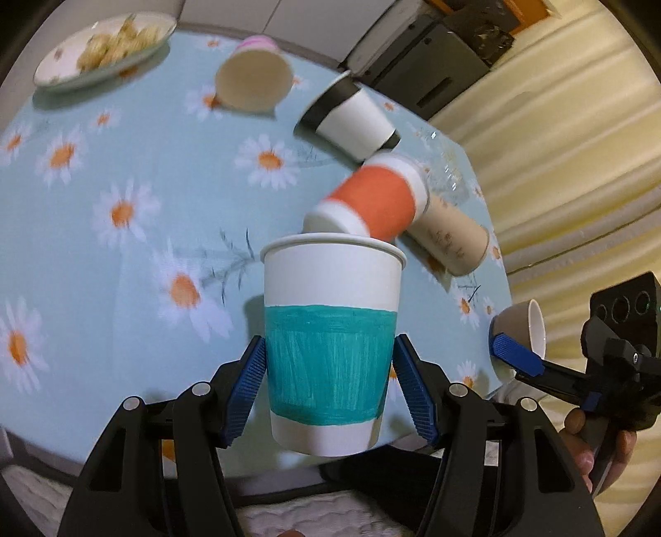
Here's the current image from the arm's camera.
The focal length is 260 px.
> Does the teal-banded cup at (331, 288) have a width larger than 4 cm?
Yes.
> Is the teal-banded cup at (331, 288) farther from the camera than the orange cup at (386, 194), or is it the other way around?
The orange cup.
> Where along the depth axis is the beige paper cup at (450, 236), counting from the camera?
23.5 cm.
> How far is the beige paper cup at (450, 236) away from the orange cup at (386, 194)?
10.2 cm.
